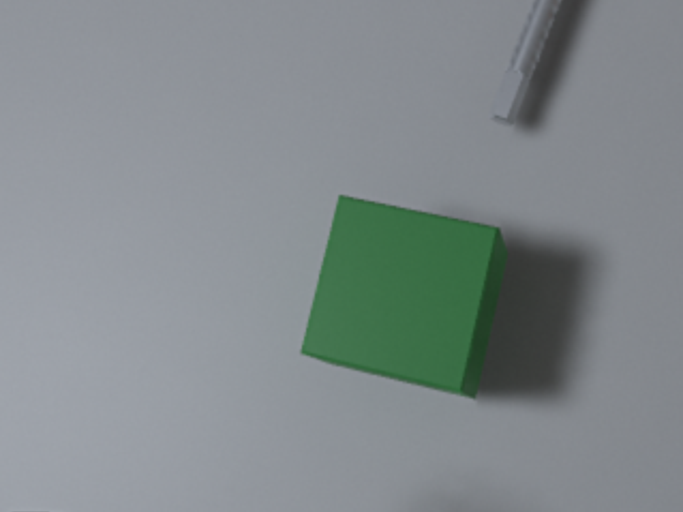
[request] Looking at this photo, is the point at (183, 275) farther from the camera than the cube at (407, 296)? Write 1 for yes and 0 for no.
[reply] 1
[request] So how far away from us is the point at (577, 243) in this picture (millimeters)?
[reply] 238 mm
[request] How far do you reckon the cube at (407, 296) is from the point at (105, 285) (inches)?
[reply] 3.0 in
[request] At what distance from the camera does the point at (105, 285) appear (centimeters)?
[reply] 25.5 cm
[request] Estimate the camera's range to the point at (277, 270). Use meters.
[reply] 0.248 m
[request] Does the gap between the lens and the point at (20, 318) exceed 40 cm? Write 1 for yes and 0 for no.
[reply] 0
